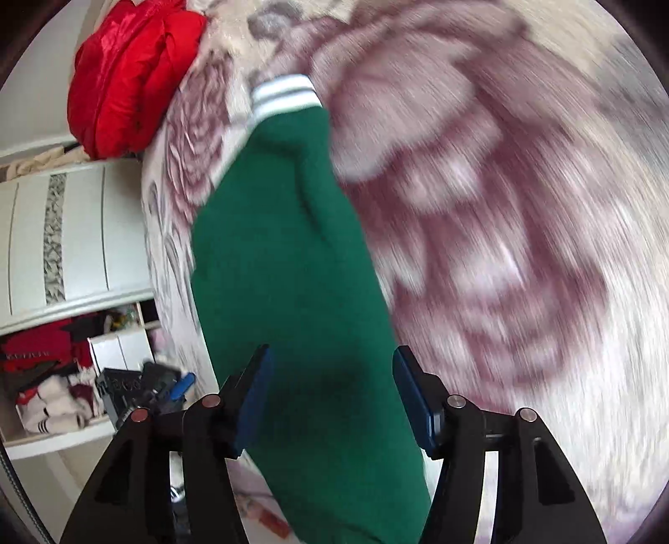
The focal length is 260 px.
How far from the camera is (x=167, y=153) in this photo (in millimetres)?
546

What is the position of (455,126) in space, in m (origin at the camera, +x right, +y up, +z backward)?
(0.097, 0.122, -0.160)

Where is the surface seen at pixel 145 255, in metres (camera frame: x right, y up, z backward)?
(-1.159, 0.158, -1.283)

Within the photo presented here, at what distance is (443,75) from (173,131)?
670 millimetres

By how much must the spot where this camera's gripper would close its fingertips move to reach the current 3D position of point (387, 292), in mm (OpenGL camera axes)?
(47, 27, -94)

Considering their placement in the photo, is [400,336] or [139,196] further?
[139,196]

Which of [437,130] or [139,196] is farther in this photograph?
[139,196]

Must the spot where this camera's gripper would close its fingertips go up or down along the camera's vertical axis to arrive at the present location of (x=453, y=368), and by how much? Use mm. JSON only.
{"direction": "down", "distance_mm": 38}

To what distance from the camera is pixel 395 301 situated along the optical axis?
0.220 meters

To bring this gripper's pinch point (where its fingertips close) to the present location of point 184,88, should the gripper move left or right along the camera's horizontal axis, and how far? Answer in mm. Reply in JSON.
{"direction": "left", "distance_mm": 400}

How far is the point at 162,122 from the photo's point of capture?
0.580m

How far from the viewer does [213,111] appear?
366 millimetres

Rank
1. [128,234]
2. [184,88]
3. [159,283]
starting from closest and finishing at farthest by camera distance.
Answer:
[184,88] → [159,283] → [128,234]

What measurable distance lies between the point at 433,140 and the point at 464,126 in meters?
0.030

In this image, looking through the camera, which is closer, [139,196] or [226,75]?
[226,75]

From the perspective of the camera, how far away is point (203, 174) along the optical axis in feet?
1.320

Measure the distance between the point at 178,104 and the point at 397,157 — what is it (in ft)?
2.223

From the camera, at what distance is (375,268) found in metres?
0.227

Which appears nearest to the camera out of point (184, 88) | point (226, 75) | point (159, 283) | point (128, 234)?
point (226, 75)

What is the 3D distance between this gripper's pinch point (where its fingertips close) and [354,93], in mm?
233

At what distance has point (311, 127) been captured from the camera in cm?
22.2

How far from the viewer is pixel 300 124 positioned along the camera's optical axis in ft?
0.727

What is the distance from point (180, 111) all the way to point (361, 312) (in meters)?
0.680

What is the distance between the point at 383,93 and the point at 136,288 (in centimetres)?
157.8

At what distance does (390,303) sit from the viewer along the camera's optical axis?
0.223 metres

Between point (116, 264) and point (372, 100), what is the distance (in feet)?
5.272

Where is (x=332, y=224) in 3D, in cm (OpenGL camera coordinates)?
(0.0, 5.1, -22.8)
